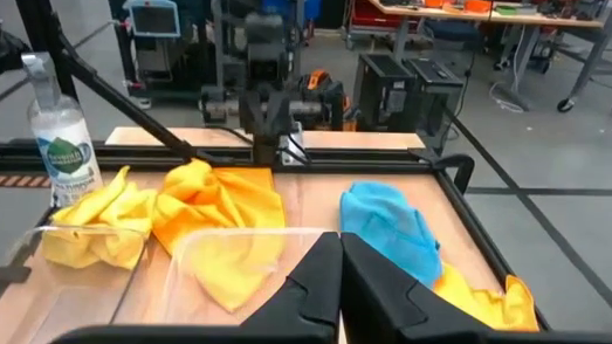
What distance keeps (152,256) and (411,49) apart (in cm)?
361.6

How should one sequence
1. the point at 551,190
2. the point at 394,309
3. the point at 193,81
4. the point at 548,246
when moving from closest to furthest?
the point at 394,309, the point at 548,246, the point at 551,190, the point at 193,81

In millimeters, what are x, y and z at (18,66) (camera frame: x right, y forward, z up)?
(-667, 876, 245)

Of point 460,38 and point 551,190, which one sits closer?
point 551,190

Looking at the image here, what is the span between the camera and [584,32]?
297.5cm

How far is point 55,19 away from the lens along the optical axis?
592mm

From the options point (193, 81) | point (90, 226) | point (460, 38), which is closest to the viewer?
point (90, 226)

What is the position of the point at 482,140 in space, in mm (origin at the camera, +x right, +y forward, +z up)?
(1262, 2698, 221)

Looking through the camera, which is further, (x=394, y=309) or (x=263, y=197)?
(x=263, y=197)

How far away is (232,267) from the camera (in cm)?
55.8

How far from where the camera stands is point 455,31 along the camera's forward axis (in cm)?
352.1

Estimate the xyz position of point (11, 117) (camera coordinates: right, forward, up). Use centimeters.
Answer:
(-206.9, 264.5, 38.0)

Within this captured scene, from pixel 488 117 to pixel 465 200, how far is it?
259.7 cm

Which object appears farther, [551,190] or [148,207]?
[551,190]

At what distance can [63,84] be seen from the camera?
2.052 feet

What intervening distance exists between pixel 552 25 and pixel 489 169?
131.4 cm

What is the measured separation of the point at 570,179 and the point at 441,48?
73.69 inches

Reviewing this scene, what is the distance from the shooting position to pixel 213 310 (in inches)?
20.00

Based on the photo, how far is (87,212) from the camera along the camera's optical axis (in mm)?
544

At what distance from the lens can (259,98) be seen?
55.2cm

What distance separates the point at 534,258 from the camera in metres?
1.784

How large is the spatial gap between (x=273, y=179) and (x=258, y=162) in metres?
0.047

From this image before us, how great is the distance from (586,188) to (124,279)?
2.631 metres
